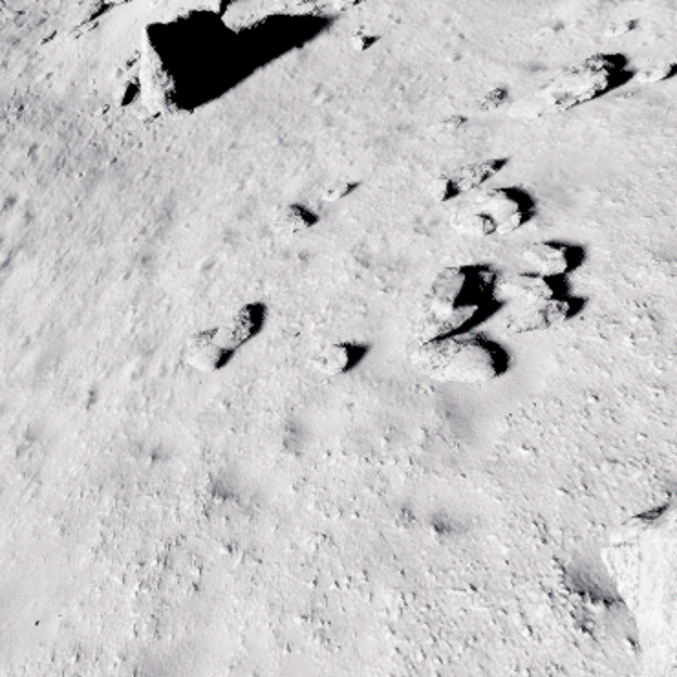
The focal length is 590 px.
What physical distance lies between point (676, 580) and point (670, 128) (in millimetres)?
7234

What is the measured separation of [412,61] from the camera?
14.7 m

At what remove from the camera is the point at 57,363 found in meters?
10.8

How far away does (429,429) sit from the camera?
6.45m

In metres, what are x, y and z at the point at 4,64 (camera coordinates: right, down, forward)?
(-14.15, -11.55, 25.63)

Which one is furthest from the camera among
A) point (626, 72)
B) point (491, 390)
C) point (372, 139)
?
point (372, 139)

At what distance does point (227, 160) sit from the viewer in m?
14.6

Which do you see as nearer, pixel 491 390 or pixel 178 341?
pixel 491 390

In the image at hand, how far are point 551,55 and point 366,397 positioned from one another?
918 cm

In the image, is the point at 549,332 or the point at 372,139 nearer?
the point at 549,332

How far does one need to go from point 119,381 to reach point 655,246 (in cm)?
804

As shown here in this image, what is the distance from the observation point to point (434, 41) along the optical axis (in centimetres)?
1495

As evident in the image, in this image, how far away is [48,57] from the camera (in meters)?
24.8

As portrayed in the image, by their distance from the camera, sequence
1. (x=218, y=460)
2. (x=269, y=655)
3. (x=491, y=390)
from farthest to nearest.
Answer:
(x=218, y=460) > (x=491, y=390) > (x=269, y=655)

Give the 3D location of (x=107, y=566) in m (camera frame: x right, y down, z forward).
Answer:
(-2.74, 2.71, 6.88)

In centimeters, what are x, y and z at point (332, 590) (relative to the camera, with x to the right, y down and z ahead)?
(-6, 242, 551)

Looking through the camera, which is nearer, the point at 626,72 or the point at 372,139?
the point at 626,72

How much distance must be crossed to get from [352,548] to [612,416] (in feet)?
9.41

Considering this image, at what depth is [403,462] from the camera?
247 inches

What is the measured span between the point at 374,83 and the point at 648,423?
1183 cm

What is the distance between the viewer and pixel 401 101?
13.4 meters

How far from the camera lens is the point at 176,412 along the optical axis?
848cm

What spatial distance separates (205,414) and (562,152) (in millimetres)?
6857
